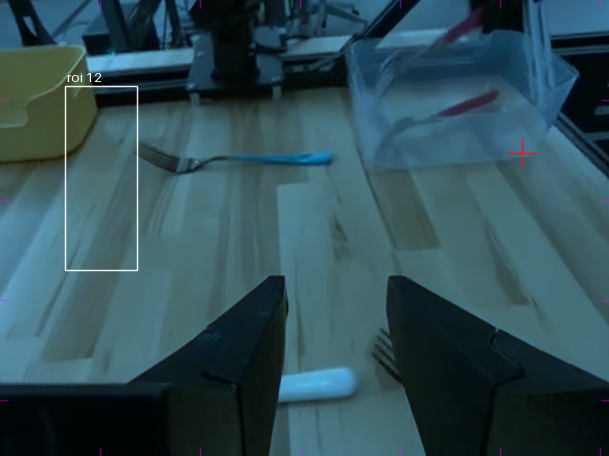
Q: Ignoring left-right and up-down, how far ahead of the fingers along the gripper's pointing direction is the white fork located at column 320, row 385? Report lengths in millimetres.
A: 115mm
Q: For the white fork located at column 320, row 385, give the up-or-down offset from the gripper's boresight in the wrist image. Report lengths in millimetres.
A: down by 128mm
